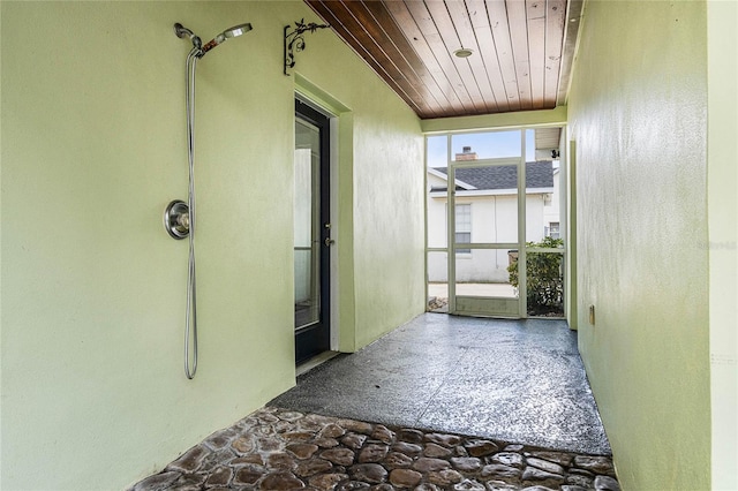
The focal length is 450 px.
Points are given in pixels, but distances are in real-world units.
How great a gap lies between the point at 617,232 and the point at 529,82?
3.53 meters

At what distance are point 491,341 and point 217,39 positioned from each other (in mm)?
3623

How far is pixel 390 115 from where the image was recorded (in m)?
5.10

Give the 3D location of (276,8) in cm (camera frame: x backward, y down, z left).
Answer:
(-288, -150, 59)

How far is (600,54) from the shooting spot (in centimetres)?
241

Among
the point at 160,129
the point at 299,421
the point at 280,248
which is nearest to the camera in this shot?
the point at 160,129

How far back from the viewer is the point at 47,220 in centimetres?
155

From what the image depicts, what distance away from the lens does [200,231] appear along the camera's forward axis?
7.38ft

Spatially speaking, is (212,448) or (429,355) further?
(429,355)

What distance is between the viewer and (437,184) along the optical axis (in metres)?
6.75

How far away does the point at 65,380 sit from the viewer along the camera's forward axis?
1603mm

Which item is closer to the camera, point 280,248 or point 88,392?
point 88,392

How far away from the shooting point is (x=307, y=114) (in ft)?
12.2

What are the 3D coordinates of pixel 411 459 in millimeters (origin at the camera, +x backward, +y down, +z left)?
(-2061, 970, -191)

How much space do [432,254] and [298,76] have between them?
12.7ft

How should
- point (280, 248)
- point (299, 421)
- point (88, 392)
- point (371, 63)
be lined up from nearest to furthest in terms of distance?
point (88, 392) → point (299, 421) → point (280, 248) → point (371, 63)

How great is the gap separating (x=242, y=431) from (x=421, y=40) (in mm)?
3295

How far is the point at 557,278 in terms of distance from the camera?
19.8 feet

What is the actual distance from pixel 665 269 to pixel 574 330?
437 centimetres

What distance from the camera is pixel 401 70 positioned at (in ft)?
15.0

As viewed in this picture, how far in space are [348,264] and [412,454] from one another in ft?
6.94

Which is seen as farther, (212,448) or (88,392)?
(212,448)

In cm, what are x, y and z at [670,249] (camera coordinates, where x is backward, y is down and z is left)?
(-112, 1, -74)
